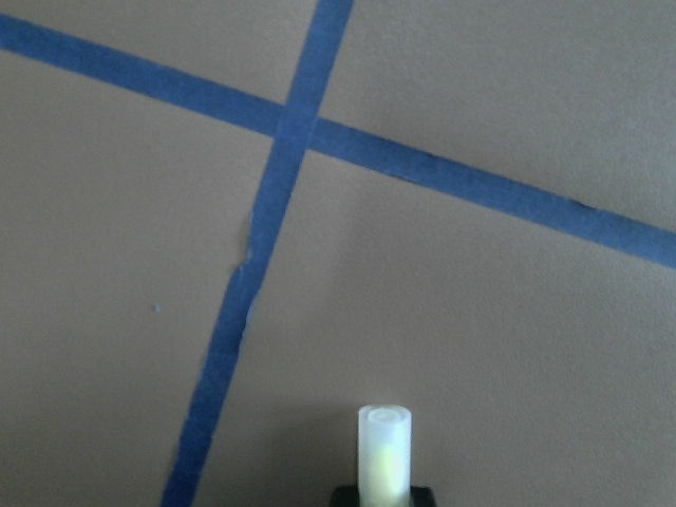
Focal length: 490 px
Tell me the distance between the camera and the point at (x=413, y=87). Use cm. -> 14.7 centimeters
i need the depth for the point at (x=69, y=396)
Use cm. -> 15.6 centimeters
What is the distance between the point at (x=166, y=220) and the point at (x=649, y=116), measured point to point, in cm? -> 15.0 centimeters
